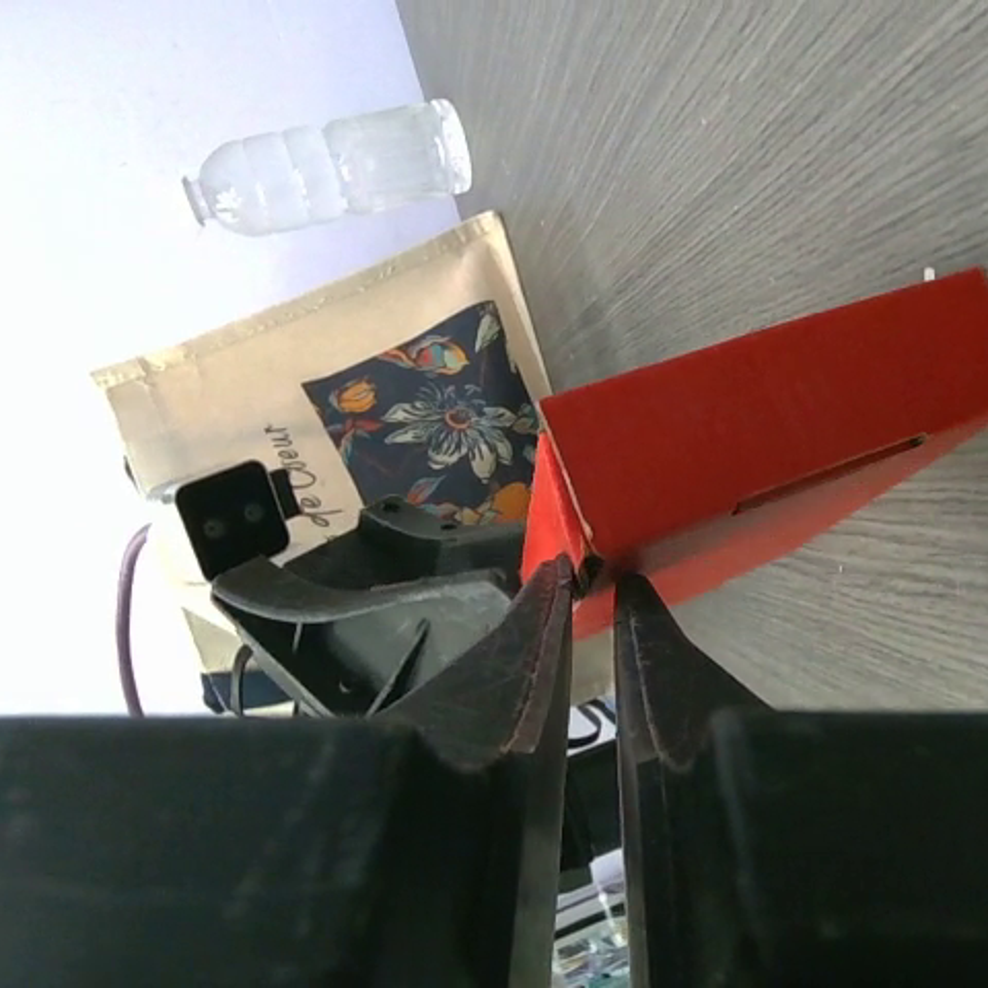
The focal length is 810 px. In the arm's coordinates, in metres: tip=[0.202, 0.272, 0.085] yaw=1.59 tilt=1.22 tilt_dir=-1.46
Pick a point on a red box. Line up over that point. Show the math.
Red box: at (690, 468)
Going straight down, the gripper lands at: (761, 536)
Error right in the picture ≈ 0.003 m
Error up in the picture ≈ 0.034 m
Picture right, in the arm's axes = (cos(yaw), sin(yaw)) = (cos(1.59), sin(1.59)) = (-0.019, 1.000)
Picture up, in the arm's axes = (-sin(yaw), cos(yaw)) = (-1.000, -0.019)
Move = error right * picture right + error up * picture up = 0.003 * (-0.019, 1.000) + 0.034 * (-1.000, -0.019) = (-0.034, 0.002) m
Goal = tip + move = (0.202, 0.272) + (-0.034, 0.002) = (0.168, 0.274) m
Length of the move = sqrt((-0.034)^2 + 0.002^2) = 0.034 m
Already lined up (within 0.02 m)? 0.034 >= 0.02, so no
